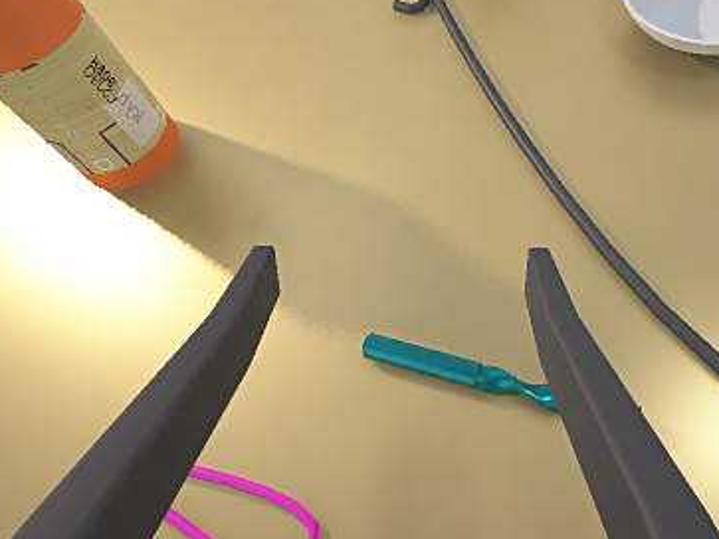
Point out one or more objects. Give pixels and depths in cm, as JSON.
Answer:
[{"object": "bottle", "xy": [28, 42], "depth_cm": 27.3}]

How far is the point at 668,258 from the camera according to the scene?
247 millimetres

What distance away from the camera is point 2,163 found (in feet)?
1.297

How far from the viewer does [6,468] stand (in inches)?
11.52

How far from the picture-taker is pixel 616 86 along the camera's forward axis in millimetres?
298

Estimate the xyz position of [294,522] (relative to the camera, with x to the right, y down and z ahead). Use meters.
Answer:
(-0.022, 0.095, 0.246)

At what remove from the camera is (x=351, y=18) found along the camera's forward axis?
38.2cm

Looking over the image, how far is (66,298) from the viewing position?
0.330m

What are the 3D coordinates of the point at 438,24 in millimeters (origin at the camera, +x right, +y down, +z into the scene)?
(52, -159, 358)

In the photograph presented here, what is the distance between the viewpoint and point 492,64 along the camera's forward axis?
0.330 metres

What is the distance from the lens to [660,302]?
0.233 metres
